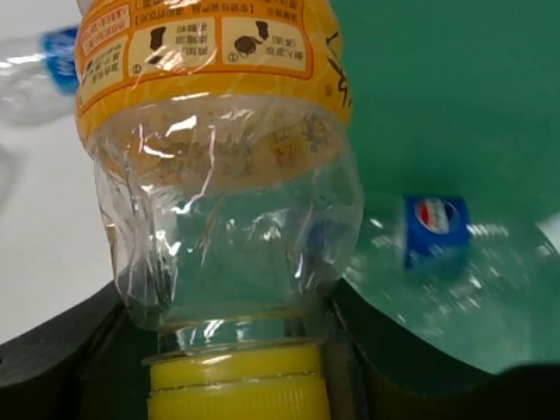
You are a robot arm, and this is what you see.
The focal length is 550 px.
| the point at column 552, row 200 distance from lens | 33.9 centimeters. |
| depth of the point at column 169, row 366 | 8.8 centimeters. |
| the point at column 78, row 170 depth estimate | 47.9 centimeters. |
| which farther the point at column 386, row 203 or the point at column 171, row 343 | The point at column 386, row 203. |
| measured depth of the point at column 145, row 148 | 9.0 centimeters. |
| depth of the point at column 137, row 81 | 9.0 centimeters. |
